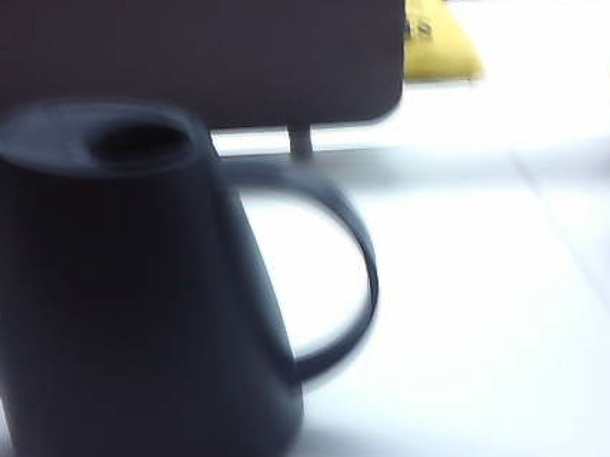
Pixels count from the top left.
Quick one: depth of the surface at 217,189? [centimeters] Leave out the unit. 25.0
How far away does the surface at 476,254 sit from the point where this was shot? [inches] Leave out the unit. 18.8
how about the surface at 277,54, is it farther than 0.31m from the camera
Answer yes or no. yes
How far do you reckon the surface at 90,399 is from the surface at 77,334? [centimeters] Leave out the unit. 3.1
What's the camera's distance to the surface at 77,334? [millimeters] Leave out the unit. 246
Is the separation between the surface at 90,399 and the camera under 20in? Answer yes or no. yes
